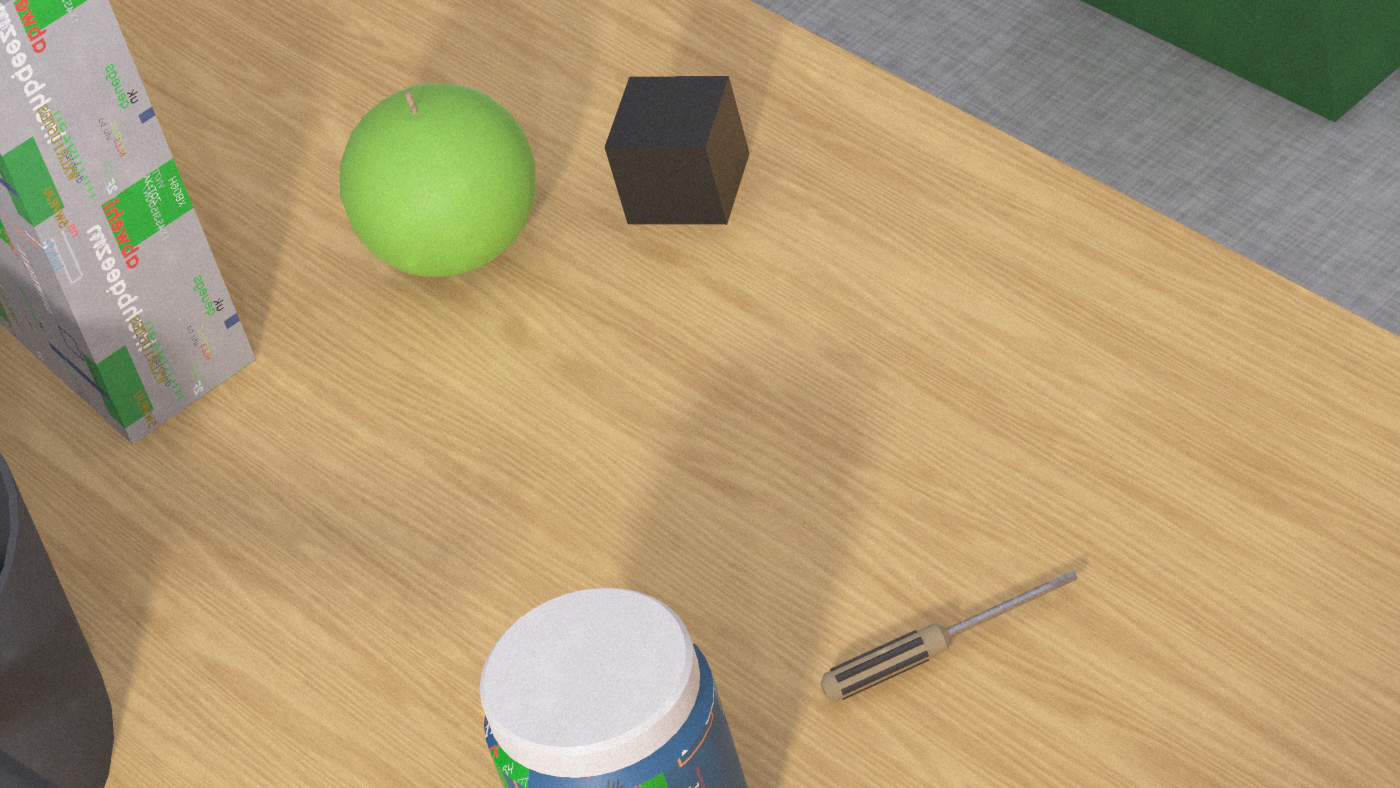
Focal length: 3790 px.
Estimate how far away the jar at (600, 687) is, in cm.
124.2
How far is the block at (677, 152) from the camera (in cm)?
153.6
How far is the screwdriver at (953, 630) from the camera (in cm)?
135.5
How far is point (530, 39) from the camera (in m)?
1.633
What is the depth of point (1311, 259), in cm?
238.2
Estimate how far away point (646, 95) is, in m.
1.523
